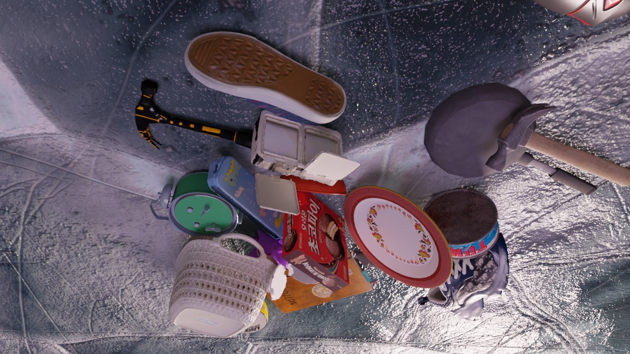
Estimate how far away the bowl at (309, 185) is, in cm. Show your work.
Edges: (281, 178), (345, 184)
Actual size ≈ 10.9 cm
Size in pixels = √((345 − 281)² + (184 − 178)²) = 64 px
Focal length ≈ 450 px
Distance = focal length × actual size ÷ size in pixels = 450 × 10.9 ÷ 64 = 76.6 cm
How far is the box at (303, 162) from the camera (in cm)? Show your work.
Edges: (251, 163), (359, 164)
Actual size ≈ 16.0 cm
Size in pixels = √((359 − 251)² + (164 − 163)²) = 108 px
Distance = focal length × actual size ÷ size in pixels = 450 × 16.0 ÷ 108 = 66.7 cm
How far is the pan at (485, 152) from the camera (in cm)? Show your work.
Edges: (434, 163), (593, 185)
Actual size ≈ 27.2 cm
Size in pixels = √((593 − 434)² + (185 − 163)²) = 161 px
Distance = focal length × actual size ÷ size in pixels = 450 × 27.2 ÷ 161 = 76.0 cm
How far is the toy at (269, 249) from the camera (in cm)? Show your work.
Edges: (252, 251), (288, 263)
Actual size ≈ 7.8 cm
Size in pixels = √((288 − 252)² + (263 − 251)²) = 38 px
Distance = focal length × actual size ÷ size in pixels = 450 × 7.8 ÷ 38 = 92.4 cm
